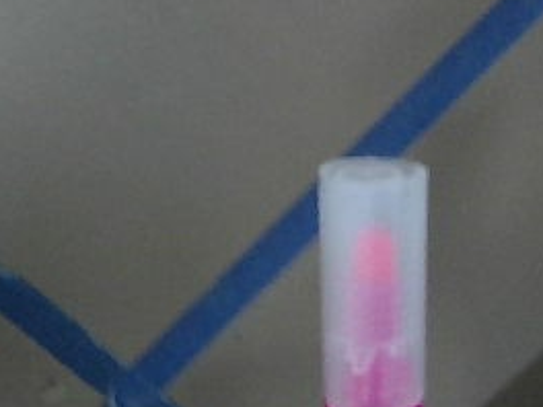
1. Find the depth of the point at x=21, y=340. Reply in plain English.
The z-distance from the camera to the point at x=21, y=340 is 225 millimetres.
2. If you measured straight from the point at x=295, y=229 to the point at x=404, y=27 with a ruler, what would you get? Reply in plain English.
The Euclidean distance from the point at x=295, y=229 to the point at x=404, y=27 measures 53 millimetres.
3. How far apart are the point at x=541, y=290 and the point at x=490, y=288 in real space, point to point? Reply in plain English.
The distance separating the point at x=541, y=290 and the point at x=490, y=288 is roughly 13 millimetres.
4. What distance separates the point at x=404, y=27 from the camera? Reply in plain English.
The z-distance from the camera to the point at x=404, y=27 is 215 millimetres.
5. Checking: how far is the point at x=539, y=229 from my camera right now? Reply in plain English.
In camera coordinates, the point at x=539, y=229 has a depth of 227 millimetres.
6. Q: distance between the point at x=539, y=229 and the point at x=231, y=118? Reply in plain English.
As the crow flies, the point at x=539, y=229 to the point at x=231, y=118 is 78 millimetres.
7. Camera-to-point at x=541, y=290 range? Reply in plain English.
Relative to the camera, the point at x=541, y=290 sits at a depth of 230 millimetres.
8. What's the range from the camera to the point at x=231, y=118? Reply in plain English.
The point at x=231, y=118 has a depth from the camera of 217 millimetres.
